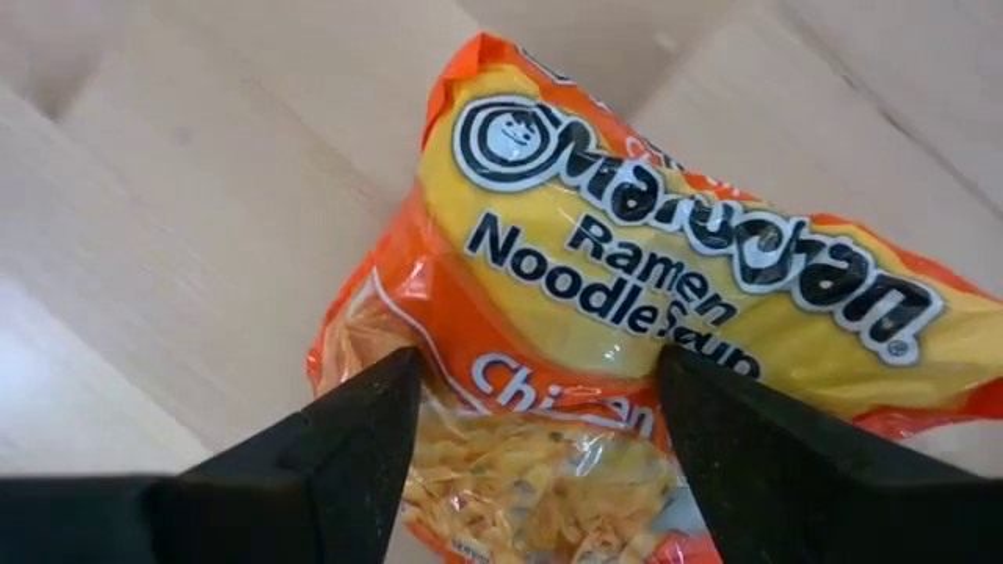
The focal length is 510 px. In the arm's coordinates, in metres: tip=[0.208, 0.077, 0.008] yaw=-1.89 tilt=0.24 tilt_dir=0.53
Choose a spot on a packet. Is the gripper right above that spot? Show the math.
Packet: pixel (569, 256)
Where the gripper would land: (551, 369)
Offset right in the picture ≈ 0.004 m
Offset up in the picture ≈ 0.027 m
Picture right, in the arm's axes = (cos(yaw), sin(yaw)) = (cos(-1.89), sin(-1.89)) = (-0.314, -0.949)
Picture up, in the arm's axes = (-sin(yaw), cos(yaw)) = (0.949, -0.314)
Move = offset right × picture right + offset up × picture up = 0.004 × (-0.314, -0.949) + 0.027 × (0.949, -0.314) = (0.024, -0.012) m
Goal = tip + move = (0.208, 0.077) + (0.024, -0.012) = (0.232, 0.065) m
Distance to move = √(0.024² + (-0.012)²) = 0.027 m
Lined up (within 0.02 m)? 0.027 ≥ 0.02, so no
